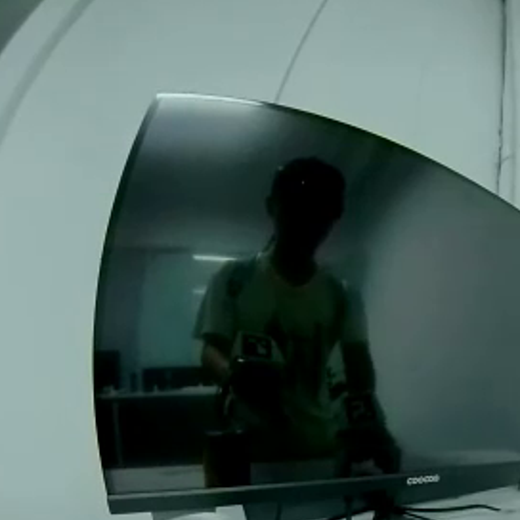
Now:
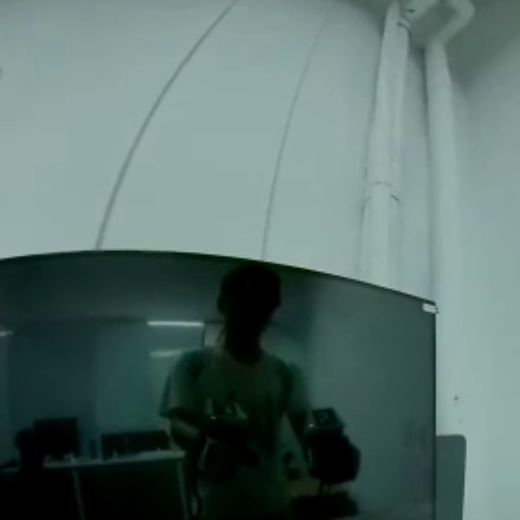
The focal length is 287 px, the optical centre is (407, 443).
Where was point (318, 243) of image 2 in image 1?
hidden
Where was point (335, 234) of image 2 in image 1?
hidden
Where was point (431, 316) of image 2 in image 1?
out of view
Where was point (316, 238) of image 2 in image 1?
hidden
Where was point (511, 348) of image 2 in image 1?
out of view
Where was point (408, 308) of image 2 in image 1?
out of view
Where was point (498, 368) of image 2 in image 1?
out of view
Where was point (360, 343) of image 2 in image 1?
out of view
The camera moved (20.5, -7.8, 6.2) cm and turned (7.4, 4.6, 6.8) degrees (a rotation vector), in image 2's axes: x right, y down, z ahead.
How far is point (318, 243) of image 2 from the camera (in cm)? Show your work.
Same point in image 1: hidden, so can't triangulate
Depth by eye ≈ 51.5 cm
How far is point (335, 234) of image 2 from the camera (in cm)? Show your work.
Same point in image 1: hidden, so can't triangulate
Depth by eye ≈ 53.4 cm
